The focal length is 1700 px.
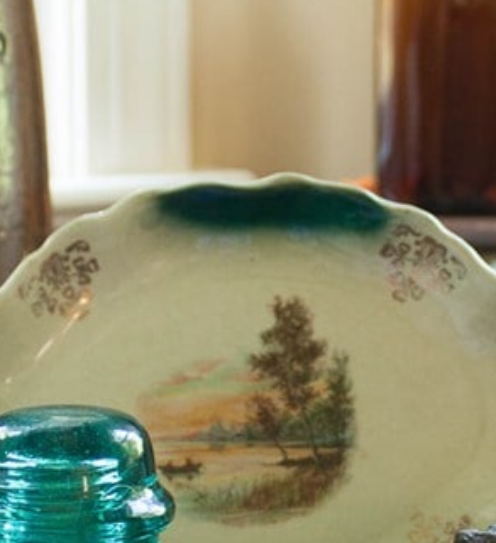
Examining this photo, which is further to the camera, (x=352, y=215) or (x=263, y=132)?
(x=263, y=132)

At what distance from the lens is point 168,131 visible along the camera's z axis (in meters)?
1.71

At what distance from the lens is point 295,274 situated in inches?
25.0

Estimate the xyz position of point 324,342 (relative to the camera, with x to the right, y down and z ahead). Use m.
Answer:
(0.03, 0.03, 0.63)

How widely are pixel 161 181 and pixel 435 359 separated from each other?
1.04 m

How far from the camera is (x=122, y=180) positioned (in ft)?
5.38

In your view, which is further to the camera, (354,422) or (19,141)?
(19,141)

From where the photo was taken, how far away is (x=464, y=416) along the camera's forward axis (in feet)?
2.05

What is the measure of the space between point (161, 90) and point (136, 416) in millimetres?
1099

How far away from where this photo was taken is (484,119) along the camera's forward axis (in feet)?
5.27

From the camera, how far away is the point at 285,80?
182cm

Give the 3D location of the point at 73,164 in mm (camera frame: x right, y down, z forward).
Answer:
(-171, -104, 1676)

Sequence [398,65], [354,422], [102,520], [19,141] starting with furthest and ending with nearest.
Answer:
[398,65], [19,141], [354,422], [102,520]

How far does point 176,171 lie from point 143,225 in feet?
3.58

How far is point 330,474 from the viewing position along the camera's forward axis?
63cm

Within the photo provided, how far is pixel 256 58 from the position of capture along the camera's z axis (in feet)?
5.89

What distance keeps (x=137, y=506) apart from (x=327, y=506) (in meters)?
0.14

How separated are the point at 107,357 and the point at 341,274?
93 mm

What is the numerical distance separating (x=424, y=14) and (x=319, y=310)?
3.30ft

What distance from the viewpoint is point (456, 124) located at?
63.1 inches

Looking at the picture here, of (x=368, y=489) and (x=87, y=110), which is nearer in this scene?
(x=368, y=489)

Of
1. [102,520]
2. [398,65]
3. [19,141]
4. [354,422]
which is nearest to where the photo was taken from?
[102,520]

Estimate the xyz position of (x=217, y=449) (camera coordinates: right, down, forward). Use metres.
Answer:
(-0.01, 0.07, 0.63)
